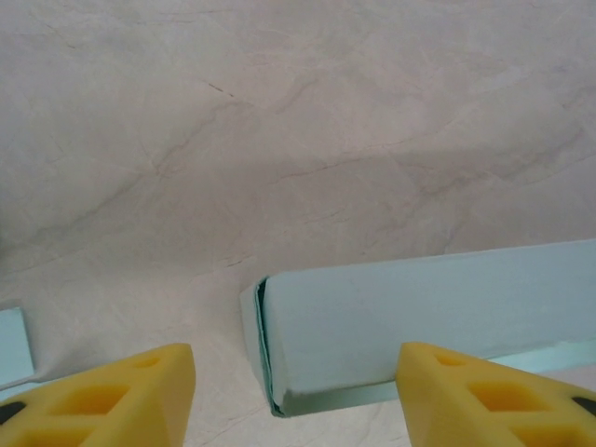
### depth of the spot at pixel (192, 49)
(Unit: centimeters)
About 24.1 cm.

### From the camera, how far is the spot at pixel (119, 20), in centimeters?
23.6 cm.

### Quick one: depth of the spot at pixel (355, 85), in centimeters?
Estimated at 25.7 cm.

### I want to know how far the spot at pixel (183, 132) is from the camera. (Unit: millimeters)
About 228 mm from the camera.

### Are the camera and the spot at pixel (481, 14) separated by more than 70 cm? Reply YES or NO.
NO

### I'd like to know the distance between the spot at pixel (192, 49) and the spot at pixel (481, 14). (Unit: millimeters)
It comes to 231 mm.

